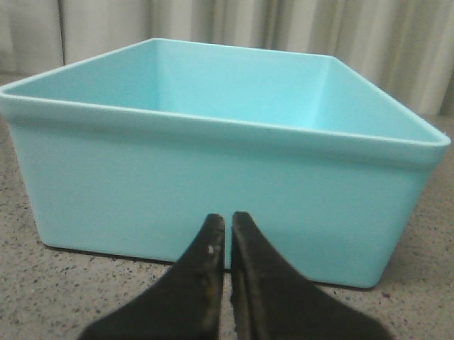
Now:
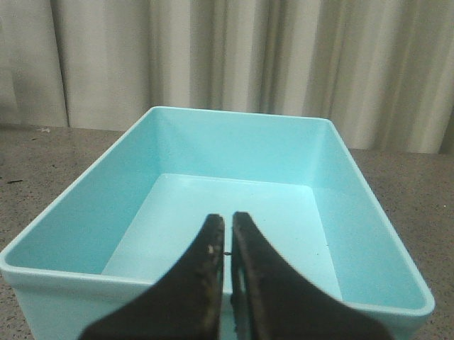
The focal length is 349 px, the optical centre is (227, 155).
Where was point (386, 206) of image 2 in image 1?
hidden
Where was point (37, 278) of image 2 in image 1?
[37, 108]
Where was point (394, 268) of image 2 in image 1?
[404, 136]
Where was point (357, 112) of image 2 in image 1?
[357, 70]
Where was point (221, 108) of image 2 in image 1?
hidden
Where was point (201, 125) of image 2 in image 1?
[203, 59]
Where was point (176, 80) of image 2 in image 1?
[177, 29]
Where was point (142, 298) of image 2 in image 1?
on the gripper
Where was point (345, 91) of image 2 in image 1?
[347, 48]
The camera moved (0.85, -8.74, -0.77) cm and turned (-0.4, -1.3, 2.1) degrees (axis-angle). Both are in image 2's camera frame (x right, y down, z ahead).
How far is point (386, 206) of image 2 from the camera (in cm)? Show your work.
In image 1: hidden, so can't triangulate
Estimated depth ≈ 45.8 cm
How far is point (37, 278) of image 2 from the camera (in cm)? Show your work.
In image 1: (37, 108)
Lens distortion: small
With the camera's turn undone = (37, 108) rotated by (0.4, 1.3, -2.1) degrees = (45, 113)
Shift in y = 113 − 278 = -165 px
Pixels from centre = 113 − 155 = -42 px
Depth = (focal length × move down − pixels from centre × move ahead) ÷ shift = (349 × (-8.74) − (-42) × (-0.77)) ÷ (-165) = (-3050.26 − 32.34) ÷ (-165) = -3082.6 ÷ (-165) = 18.7 cm
